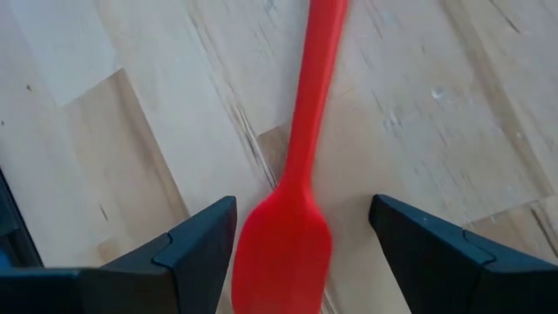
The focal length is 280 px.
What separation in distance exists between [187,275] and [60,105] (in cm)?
11.9

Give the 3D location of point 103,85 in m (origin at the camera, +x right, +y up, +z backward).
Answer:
(-0.081, 0.032, -0.126)

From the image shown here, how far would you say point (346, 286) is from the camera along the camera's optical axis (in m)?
0.113

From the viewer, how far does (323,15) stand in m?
0.098

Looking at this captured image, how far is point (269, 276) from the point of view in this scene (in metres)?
0.110

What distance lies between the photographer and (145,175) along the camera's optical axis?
12.7 centimetres

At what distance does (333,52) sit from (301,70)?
0.50 inches

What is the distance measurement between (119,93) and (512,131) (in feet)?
0.502

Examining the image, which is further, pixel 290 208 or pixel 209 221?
pixel 290 208

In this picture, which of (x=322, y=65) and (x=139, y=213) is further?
(x=139, y=213)

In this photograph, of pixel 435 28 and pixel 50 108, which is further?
pixel 50 108

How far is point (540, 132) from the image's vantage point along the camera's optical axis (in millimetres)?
91

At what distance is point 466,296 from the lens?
6.2 centimetres

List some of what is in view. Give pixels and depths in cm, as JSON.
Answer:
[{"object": "red spoon", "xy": [292, 217], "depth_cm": 10.6}]

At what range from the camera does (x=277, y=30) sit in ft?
0.358

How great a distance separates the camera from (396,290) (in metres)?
0.110

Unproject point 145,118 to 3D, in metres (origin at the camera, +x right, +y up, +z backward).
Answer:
(-0.061, 0.017, -0.123)

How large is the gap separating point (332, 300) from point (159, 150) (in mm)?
97
